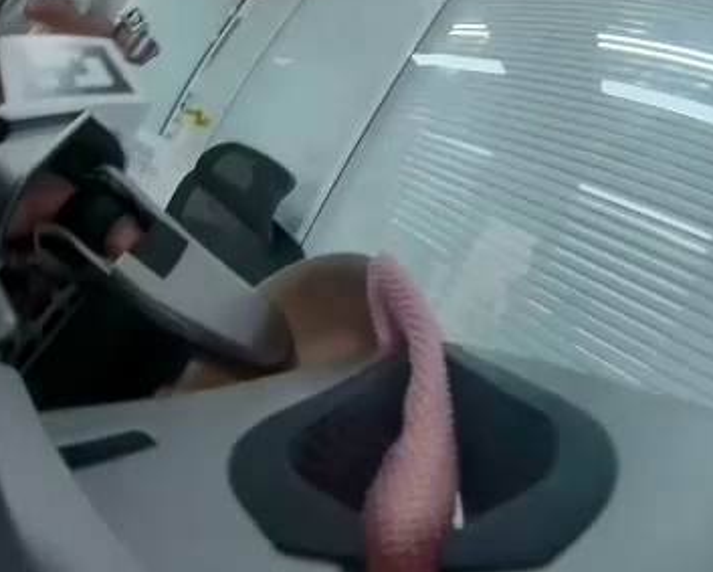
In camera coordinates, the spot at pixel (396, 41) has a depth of sixty-two centimetres.
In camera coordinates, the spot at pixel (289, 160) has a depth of eighty-four centimetres.
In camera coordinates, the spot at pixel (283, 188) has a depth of sixty-six centimetres.
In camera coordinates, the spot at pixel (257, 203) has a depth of sixty-nine centimetres.
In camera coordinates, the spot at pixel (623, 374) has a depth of thirty centimetres.
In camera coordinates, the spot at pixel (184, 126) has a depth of one hundred twenty-six centimetres.
